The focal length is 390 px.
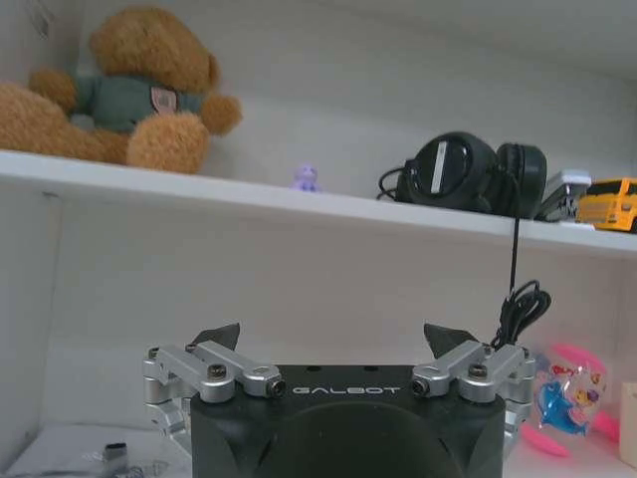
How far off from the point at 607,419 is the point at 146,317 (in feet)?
2.63

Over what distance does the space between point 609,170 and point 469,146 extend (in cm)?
49.3

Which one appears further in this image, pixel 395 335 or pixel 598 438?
pixel 598 438

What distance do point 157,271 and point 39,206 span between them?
0.530 ft

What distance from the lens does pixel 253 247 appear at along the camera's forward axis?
0.58 m

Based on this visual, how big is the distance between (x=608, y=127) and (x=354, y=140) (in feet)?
1.67

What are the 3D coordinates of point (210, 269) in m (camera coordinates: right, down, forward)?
(-0.149, 0.038, 0.565)

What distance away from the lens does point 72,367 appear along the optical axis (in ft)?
1.73

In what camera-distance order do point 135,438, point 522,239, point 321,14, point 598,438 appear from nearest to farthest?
point 522,239, point 135,438, point 321,14, point 598,438

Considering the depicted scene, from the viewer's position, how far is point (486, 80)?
0.67 m

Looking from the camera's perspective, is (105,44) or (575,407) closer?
(105,44)

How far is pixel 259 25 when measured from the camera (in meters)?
0.57

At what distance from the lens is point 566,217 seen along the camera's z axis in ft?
1.72

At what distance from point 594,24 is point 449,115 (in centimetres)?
23.7

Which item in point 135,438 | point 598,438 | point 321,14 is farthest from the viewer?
point 598,438

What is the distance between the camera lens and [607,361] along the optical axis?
2.451 feet

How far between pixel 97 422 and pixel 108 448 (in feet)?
0.33

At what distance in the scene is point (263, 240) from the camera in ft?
1.91

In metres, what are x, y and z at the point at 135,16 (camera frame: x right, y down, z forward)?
(-0.203, -0.259, 0.443)

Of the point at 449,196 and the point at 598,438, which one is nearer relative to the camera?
the point at 449,196

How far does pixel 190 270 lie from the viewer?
559 mm

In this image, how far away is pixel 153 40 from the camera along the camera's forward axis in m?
0.44

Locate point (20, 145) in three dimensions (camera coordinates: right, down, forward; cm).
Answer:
(-24.8, -8.2, 32.8)
